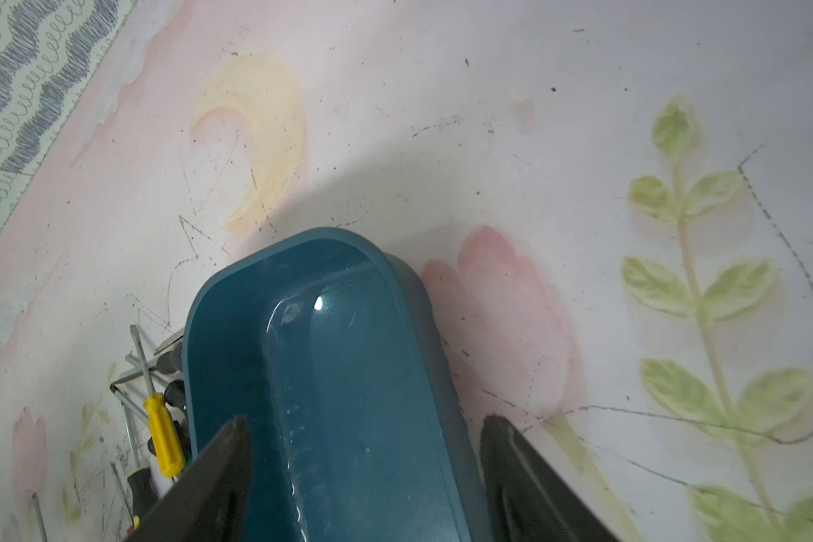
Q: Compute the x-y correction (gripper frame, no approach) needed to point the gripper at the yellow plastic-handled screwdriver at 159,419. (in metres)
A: Left: 0.170 metres, down: 0.176 metres.
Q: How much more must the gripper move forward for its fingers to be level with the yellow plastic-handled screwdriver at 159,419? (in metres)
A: About 0.141 metres.
